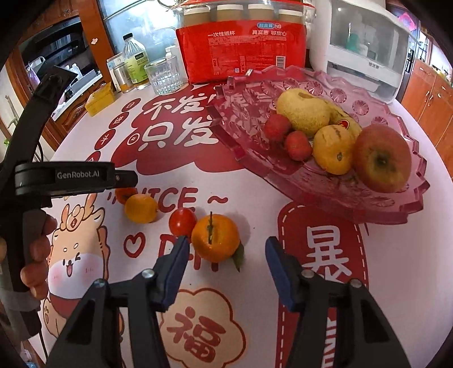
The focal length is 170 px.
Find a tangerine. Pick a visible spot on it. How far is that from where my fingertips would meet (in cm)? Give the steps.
Where the fingertips would meet: at (228, 242), depth ≈ 12.9 cm
Tangerine: at (215, 237), depth ≈ 12.4 cm
Ahead = object depth − fingertip depth = 12.4 − 12.9 = -0.5 cm
Right of the fingertips ≈ -0.9 cm
Down from the fingertips ≈ -0.5 cm
Distance = √(ahead² + right² + down²) = √((-0.5)² + (-0.9)² + (-0.5)²) = 1.1 cm
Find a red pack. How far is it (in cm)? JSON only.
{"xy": [241, 48], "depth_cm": 26.0}
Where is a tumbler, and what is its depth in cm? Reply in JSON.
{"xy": [164, 75], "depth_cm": 31.9}
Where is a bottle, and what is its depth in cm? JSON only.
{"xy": [136, 65], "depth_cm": 33.8}
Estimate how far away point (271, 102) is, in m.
0.221
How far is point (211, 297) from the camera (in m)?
0.129
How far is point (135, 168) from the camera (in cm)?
21.9
